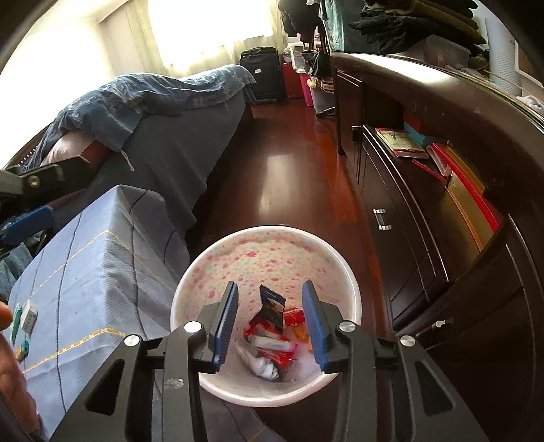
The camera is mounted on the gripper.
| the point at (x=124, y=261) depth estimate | 23.3 centimetres |
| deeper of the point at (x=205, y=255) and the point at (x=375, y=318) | The point at (x=375, y=318) |
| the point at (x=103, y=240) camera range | 21.7 centimetres |
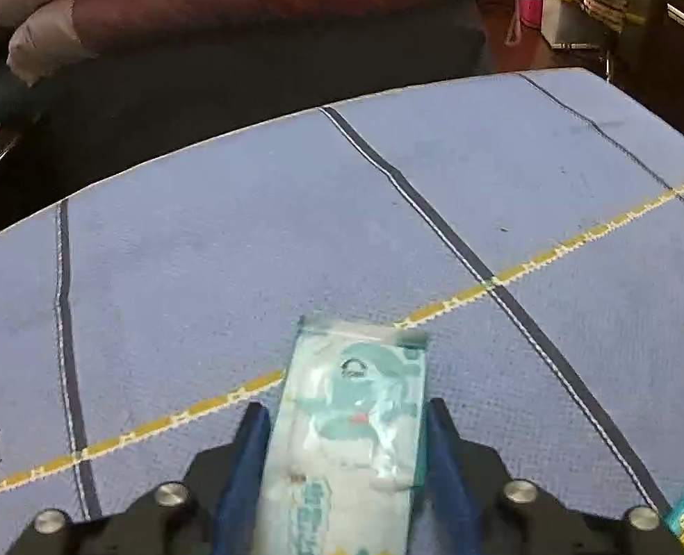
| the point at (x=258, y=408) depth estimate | 11.3 centimetres |
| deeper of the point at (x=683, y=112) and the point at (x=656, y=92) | The point at (x=656, y=92) |
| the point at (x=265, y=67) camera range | 38.7 centimetres |
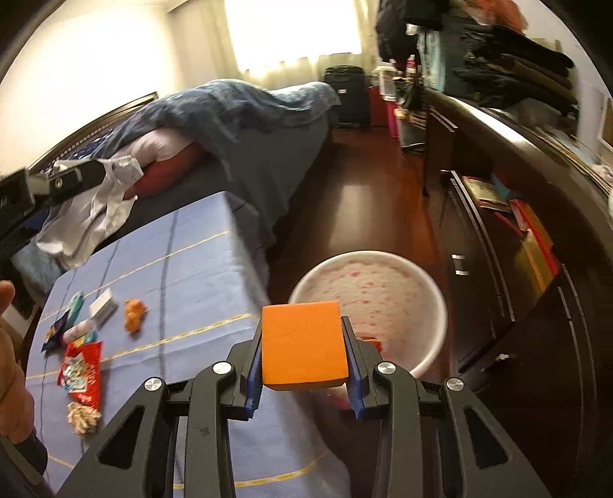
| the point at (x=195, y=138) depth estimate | 44.6 centimetres |
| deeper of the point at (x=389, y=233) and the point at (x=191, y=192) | The point at (x=389, y=233) |
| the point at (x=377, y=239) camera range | 101.2 centimetres |
